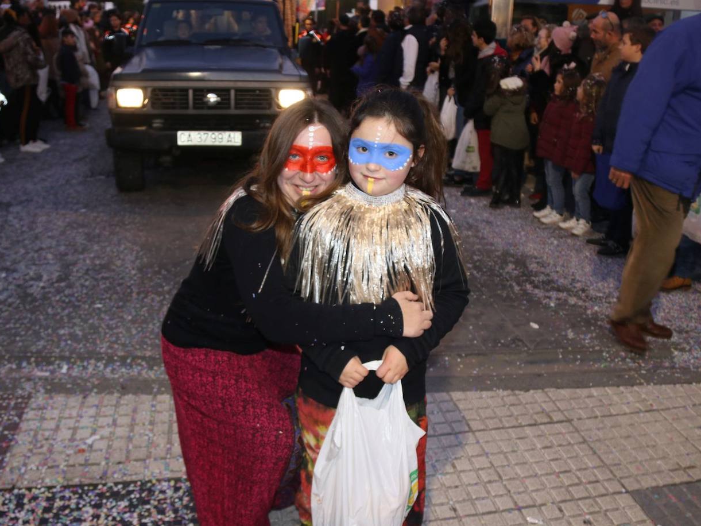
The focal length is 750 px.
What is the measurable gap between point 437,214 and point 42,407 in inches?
99.4

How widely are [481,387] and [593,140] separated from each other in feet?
9.59

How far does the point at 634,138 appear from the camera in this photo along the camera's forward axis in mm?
4314

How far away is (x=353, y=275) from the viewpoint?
7.38 feet

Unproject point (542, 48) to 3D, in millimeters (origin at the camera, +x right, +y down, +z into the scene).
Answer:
(2052, -2288, 8025)

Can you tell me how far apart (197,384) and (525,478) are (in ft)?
5.42

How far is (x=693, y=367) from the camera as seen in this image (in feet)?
14.8

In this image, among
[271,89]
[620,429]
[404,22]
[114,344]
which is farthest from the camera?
[404,22]

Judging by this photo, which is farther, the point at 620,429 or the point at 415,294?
the point at 620,429

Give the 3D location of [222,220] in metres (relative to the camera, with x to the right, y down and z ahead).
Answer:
(-0.40, -0.13, 2.36)

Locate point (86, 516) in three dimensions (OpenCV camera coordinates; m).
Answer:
(-1.06, 1.02, 3.02)

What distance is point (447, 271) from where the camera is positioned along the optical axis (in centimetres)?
231

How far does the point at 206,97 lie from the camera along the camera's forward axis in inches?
299

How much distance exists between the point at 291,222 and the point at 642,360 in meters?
3.04

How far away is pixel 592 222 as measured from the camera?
7371 mm

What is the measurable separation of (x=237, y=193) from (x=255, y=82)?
5415mm

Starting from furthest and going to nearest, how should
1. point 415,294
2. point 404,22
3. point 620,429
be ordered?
point 404,22 → point 620,429 → point 415,294

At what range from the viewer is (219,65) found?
7.68 meters

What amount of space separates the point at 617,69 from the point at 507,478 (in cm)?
389

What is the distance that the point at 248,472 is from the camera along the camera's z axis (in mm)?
2484

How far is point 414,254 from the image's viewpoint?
226cm

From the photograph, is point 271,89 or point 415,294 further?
point 271,89

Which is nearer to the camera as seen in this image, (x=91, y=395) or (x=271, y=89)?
(x=91, y=395)
